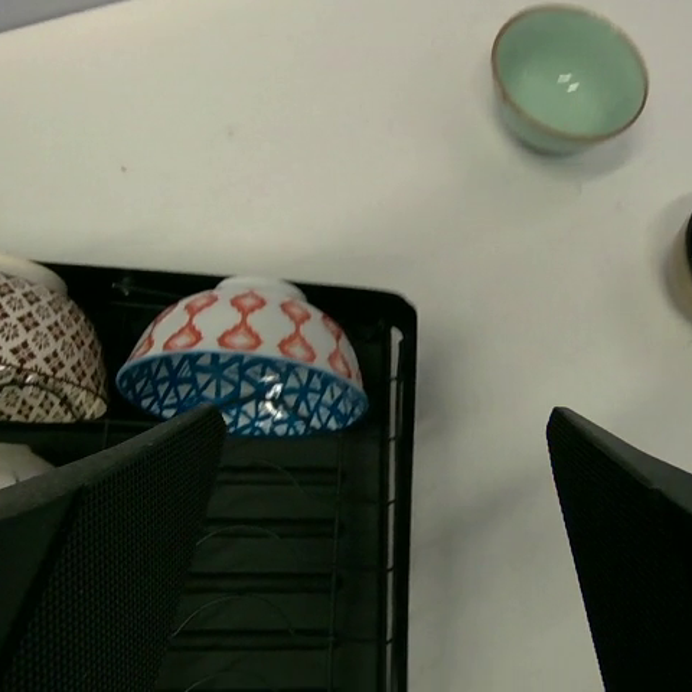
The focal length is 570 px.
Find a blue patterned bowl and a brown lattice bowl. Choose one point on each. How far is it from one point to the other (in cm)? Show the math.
Blue patterned bowl: pixel (242, 346), depth ≈ 22.6 cm
Brown lattice bowl: pixel (25, 364), depth ≈ 22.9 cm
Difference in the image plane ≈ 9.1 cm
Depth difference = 22.9 - 22.6 = 0.3 cm
Straight-line distance = √(difference in the image plane² + depth difference²) = √(9.1² + 0.3²) = 9.1 cm
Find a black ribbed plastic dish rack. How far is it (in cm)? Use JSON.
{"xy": [294, 604], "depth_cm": 32.1}
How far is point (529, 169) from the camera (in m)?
0.457
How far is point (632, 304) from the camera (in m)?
0.437
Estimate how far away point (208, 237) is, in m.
0.404
